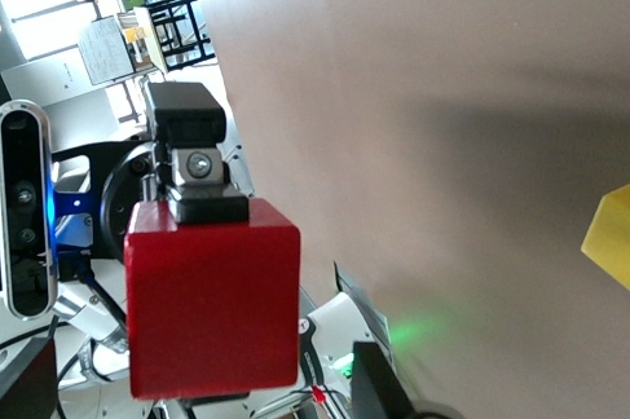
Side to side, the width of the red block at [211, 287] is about 5.6 cm.
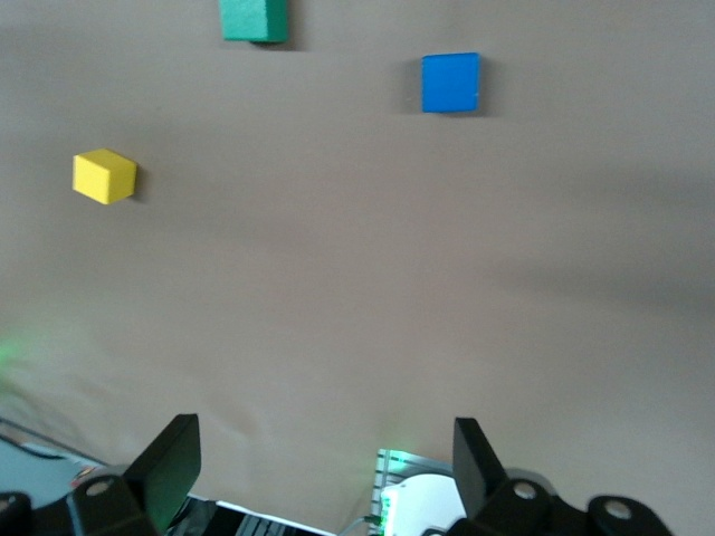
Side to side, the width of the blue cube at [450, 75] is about 5.0 cm.
